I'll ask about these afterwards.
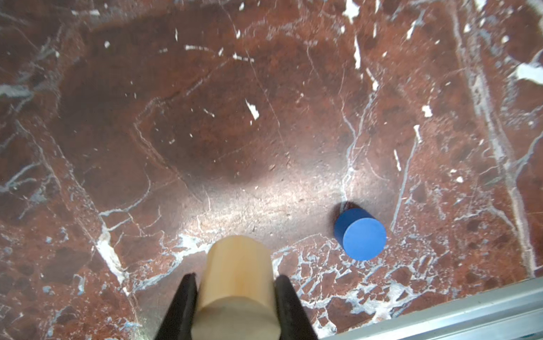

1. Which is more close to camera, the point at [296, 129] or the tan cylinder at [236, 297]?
tan cylinder at [236, 297]
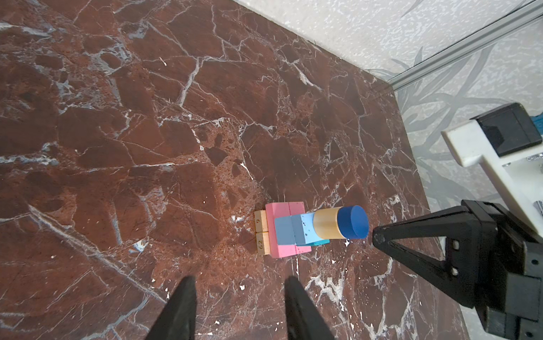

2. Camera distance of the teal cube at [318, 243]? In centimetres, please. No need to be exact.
29
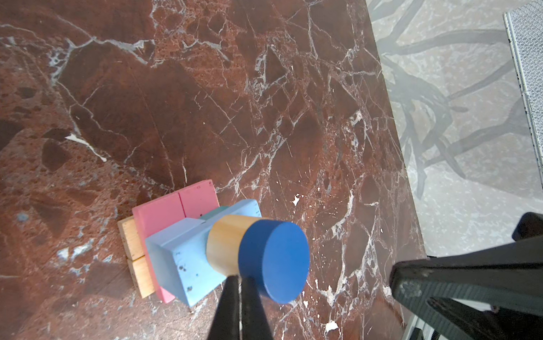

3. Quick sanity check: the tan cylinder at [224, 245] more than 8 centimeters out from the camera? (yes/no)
Yes
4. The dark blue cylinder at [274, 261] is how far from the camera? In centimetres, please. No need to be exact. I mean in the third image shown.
10
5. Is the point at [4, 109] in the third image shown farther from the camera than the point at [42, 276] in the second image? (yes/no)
No
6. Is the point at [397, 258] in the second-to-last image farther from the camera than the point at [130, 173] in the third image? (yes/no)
Yes
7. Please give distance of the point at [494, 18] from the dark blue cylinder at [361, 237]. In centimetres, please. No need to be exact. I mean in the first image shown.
16
